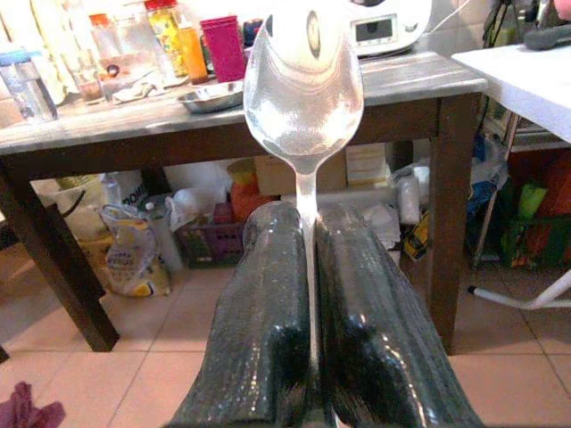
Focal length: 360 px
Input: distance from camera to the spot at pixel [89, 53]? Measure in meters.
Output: 1.306 meters
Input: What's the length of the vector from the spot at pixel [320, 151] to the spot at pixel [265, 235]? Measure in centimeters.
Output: 4.9 centimeters
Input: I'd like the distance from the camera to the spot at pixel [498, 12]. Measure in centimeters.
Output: 96.9 centimeters
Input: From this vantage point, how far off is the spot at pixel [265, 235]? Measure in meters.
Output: 0.078 meters
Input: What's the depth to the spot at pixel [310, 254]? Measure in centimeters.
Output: 8.7 centimeters
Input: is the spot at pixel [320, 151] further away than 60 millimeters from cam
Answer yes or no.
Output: yes
